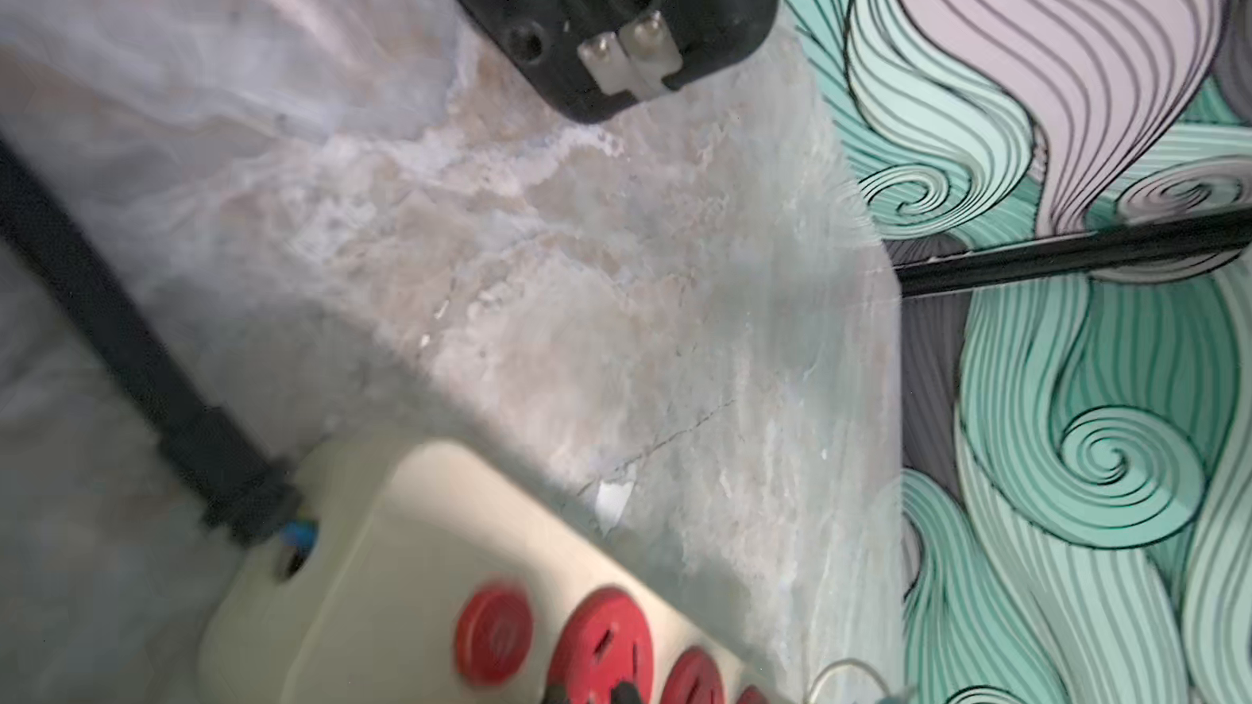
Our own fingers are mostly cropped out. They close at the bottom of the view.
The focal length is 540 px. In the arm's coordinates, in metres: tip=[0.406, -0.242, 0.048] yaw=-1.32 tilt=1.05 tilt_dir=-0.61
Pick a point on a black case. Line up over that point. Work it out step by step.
Black case: pixel (625, 1)
Spot straight below the gripper: (538, 683)
Error right in the picture ≈ 0.005 m
Error up in the picture ≈ 0.129 m
Picture right, in the arm's axes = (cos(yaw), sin(yaw)) = (cos(-1.32), sin(-1.32)) = (0.248, -0.969)
Picture up, in the arm's axes = (-sin(yaw), cos(yaw)) = (0.969, 0.248)
Move = error right × picture right + error up × picture up = 0.005 × (0.248, -0.969) + 0.129 × (0.969, 0.248) = (0.126, 0.027) m
Target = tip + move = (0.406, -0.242) + (0.126, 0.027) = (0.532, -0.215) m
Distance to move = √(0.126² + 0.027²) = 0.129 m
Lined up to begin with (within 0.02 m)? 0.129 ≥ 0.02, so no
